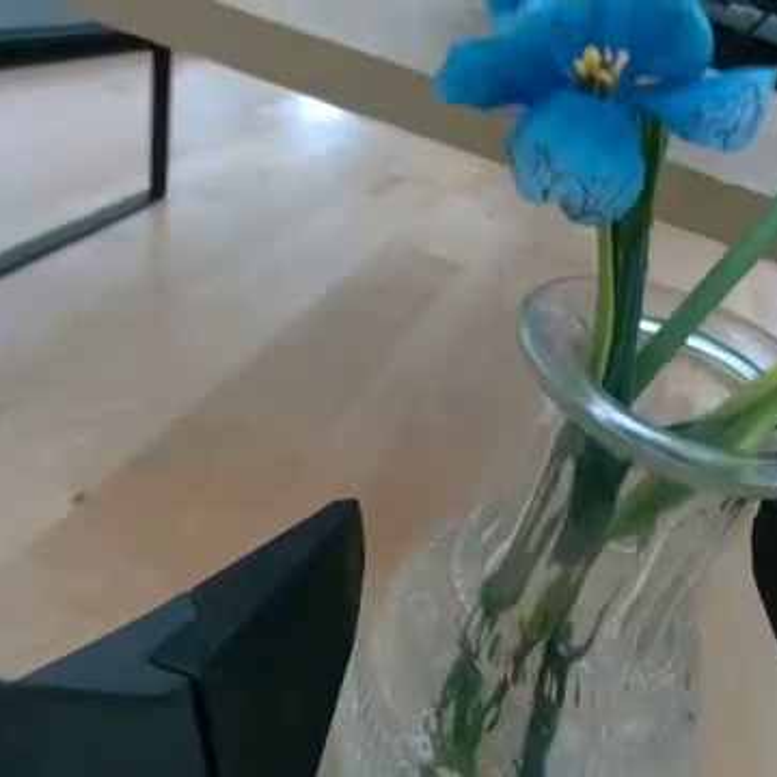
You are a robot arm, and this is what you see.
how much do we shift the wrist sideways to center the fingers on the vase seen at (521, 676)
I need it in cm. Relative to the jaws, the side-to-side position of the vase seen at (521, 676) is 0.2 cm to the left.
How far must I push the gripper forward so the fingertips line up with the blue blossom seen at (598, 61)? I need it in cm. Ignoring sideways offset, the blue blossom seen at (598, 61) is ahead of the fingertips along the gripper's axis by 1.2 cm.
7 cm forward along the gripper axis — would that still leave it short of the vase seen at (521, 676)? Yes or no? No
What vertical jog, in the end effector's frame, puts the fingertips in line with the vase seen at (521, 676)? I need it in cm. Aligning the fingers with the vase seen at (521, 676), as seen in the wrist camera, takes a vertical move of 6.9 cm down.
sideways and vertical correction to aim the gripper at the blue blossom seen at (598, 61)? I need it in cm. Lining the jaws up with the blue blossom seen at (598, 61) requires a translation of 0.6 cm to the right and 6.6 cm up.
